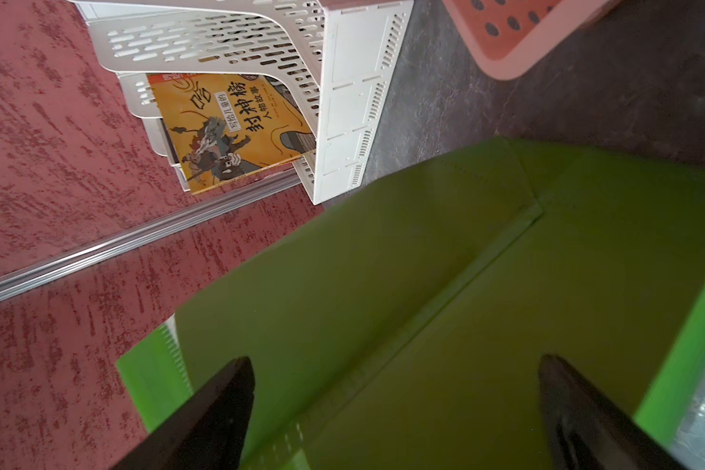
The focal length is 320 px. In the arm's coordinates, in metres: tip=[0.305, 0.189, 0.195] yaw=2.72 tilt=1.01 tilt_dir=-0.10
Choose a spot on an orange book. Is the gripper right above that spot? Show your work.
Orange book: at (231, 133)
Where the gripper would land: (673, 168)
Offset right in the image: about -0.355 m
Offset up in the image: about -0.107 m (measured in the arm's xy plane; from this camera angle, the point appears above the landing spot)
Image right, in the arm's axes = (cos(yaw), sin(yaw)) = (cos(2.72), sin(2.72)) = (-0.912, 0.409)
Image up, in the arm's axes = (-sin(yaw), cos(yaw)) = (-0.409, -0.912)
Move = offset right * image right + offset up * image up = -0.355 * (-0.912, 0.409) + (-0.107) * (-0.409, -0.912) = (0.368, -0.048) m
New position = tip + move = (0.305, 0.189) + (0.368, -0.048) = (0.673, 0.141) m
Length of the move = sqrt(0.368^2 + (-0.048)^2) = 0.371 m
Lined up (within 0.02 m)? 0.371 >= 0.02, so no
